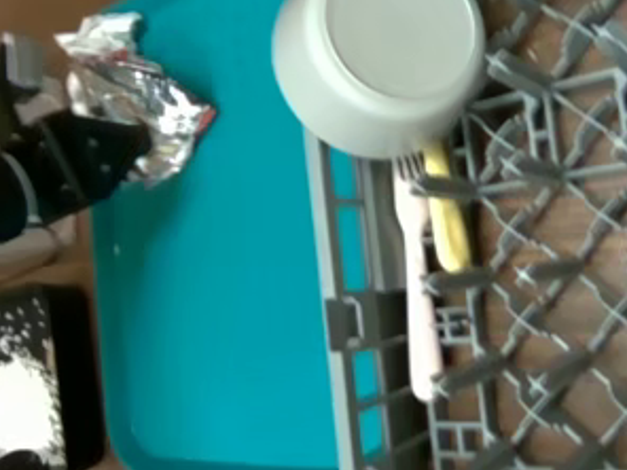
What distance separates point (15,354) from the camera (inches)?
28.8 inches

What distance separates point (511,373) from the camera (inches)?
15.8 inches

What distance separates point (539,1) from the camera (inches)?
15.2 inches

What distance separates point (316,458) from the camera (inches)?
19.8 inches

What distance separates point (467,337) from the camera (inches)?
16.4 inches

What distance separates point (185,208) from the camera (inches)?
23.2 inches

